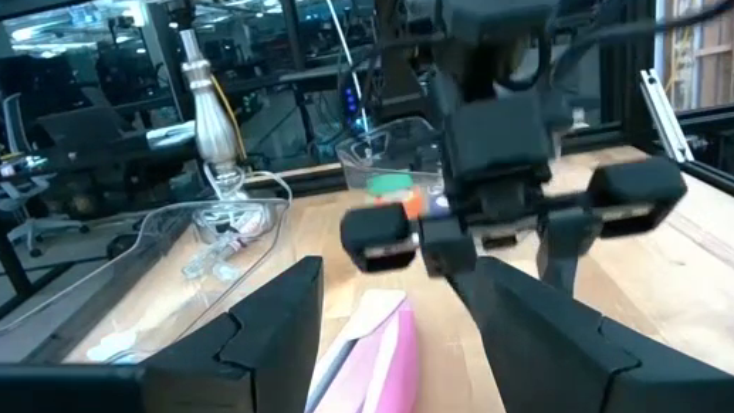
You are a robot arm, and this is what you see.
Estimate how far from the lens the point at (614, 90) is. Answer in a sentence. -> Measured from the camera, the point at (614, 90) is 720 millimetres away.
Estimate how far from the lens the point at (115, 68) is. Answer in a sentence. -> Measured from the camera, the point at (115, 68) is 3366 millimetres away.
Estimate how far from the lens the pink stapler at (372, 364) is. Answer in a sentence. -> Measured from the camera, the pink stapler at (372, 364) is 317 millimetres away.
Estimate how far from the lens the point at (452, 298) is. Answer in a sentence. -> Measured from the camera, the point at (452, 298) is 429 millimetres away.
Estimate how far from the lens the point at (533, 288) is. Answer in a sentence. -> Measured from the camera, the point at (533, 288) is 87 millimetres away.
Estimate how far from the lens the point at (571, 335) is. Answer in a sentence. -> Measured from the camera, the point at (571, 335) is 68 millimetres away.
